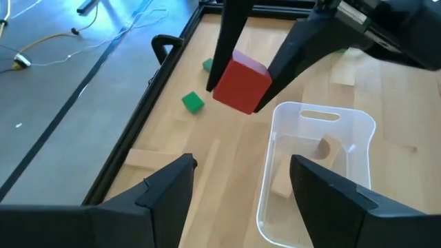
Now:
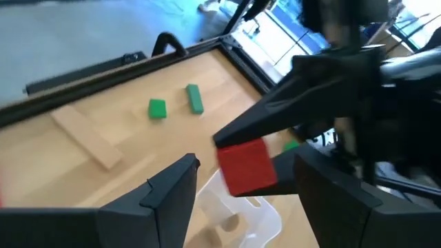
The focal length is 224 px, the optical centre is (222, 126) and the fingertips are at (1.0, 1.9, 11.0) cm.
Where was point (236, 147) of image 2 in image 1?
[222, 77]
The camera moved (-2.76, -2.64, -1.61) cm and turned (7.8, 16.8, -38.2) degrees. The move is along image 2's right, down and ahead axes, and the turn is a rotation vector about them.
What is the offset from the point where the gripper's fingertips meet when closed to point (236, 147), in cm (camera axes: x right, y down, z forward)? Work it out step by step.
Match in image 1: (222, 77)
Lens distortion: small
Without the rotation = (222, 77) rotated by (-7.8, -16.8, 38.2) degrees = (181, 95)
Disparity in x = 181 - 236 = -55 px
Pixels from centre = 181 - 222 = -41 px
Depth = (focal length · move right - pixels from centre · move ahead) / disparity = (224 · (-2.76) - (-41) · (-1.61)) / (-55) = (-618.24 - 66.01) / (-55) = -684.25 / (-55) = 12.4 cm
Right of the camera = (x - centre x) · depth / focal length = (236 - 222) · 12.4 / 224 = 0.8 cm
Down from the camera = (y - centre y) · depth / focal length = (147 - 126) · 12.4 / 224 = 1.2 cm
From the fingertips = (right, down, depth) - fingertips = (0.8, 1.2, 12.4) - (1.0, 1.9, 11.0) = (-0.2, -0.7, 1.4) cm
Between the fingers? no
